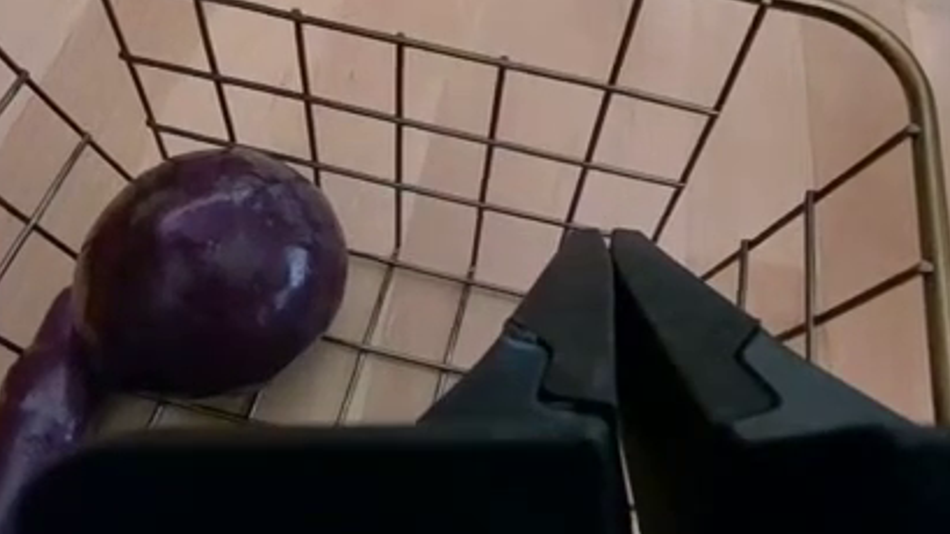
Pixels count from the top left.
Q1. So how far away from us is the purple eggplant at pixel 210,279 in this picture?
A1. I'd say 182 millimetres.

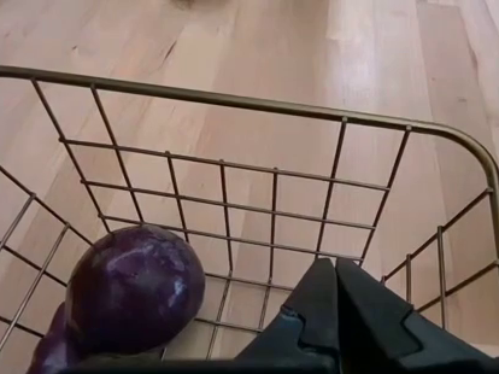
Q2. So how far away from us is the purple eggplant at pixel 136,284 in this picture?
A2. I'd say 185 millimetres.

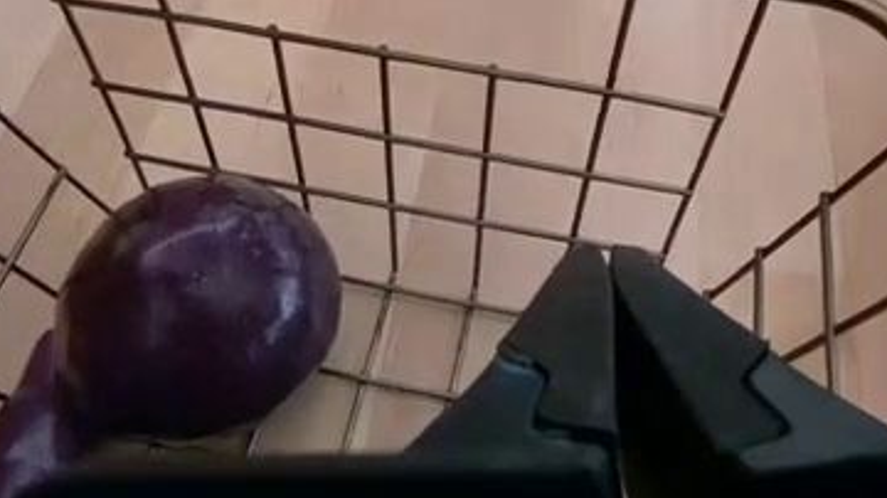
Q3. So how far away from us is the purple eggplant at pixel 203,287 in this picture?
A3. I'd say 185 millimetres.

